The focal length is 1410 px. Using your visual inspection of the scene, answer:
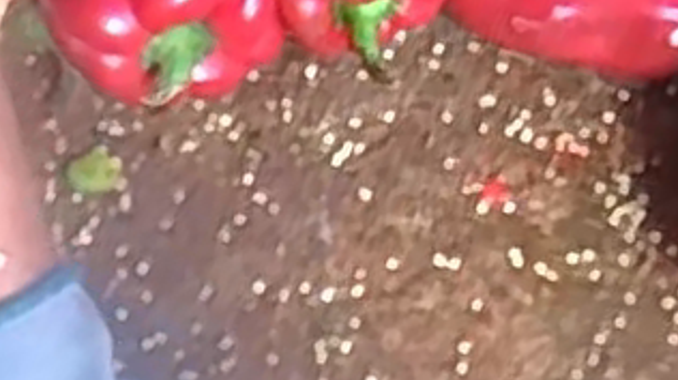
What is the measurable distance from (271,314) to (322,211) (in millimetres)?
41

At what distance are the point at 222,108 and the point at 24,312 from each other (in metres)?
0.172

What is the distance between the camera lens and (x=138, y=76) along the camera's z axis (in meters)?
0.467

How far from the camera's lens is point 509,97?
50.0 centimetres

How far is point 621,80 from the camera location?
500 millimetres

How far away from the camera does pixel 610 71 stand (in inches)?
19.64

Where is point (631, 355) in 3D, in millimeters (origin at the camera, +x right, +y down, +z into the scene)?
(95, 54, 471)

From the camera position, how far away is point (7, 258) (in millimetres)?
332

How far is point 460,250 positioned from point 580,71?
3.04 inches

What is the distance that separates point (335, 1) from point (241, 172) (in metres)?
0.072

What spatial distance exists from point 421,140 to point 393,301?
0.193ft

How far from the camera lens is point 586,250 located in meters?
0.485

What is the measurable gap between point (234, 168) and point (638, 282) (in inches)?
5.59

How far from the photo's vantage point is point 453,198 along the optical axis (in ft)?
1.609

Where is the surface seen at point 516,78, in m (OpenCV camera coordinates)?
(0.063, -0.040, 0.502)

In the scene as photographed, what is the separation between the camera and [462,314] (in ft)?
1.563

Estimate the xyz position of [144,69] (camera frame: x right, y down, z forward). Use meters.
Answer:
(-0.065, -0.040, 0.466)

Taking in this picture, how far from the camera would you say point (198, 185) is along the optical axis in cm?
49.1
